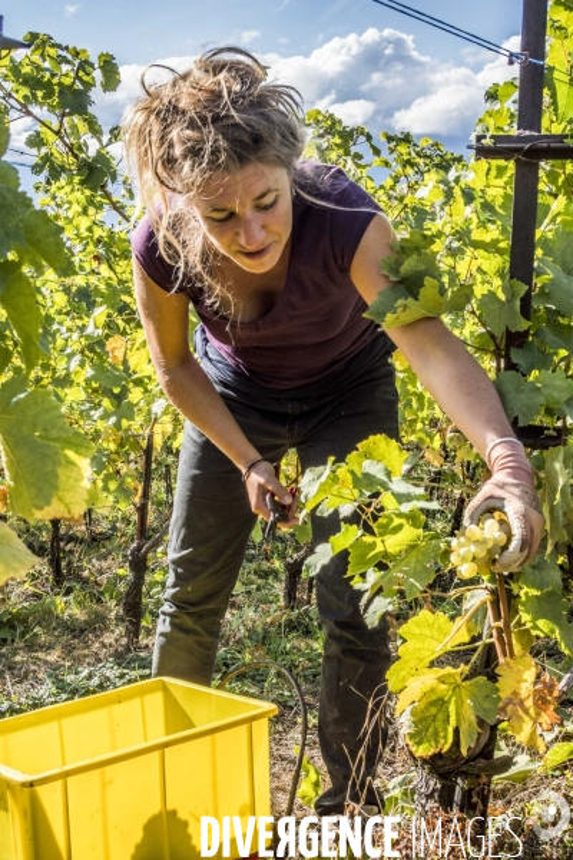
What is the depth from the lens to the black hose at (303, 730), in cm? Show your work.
Edge pixels: (219, 681), (291, 815)
Physical span across the line of sight ≈ 32.7 cm
Span in the image = √((291 - 219)² + (815 - 681)²) = 152 px
Focal length ≈ 1080 px
Depth = focal length · physical span / span in the image = 1080 · 32.7 / 152 = 232.3 cm
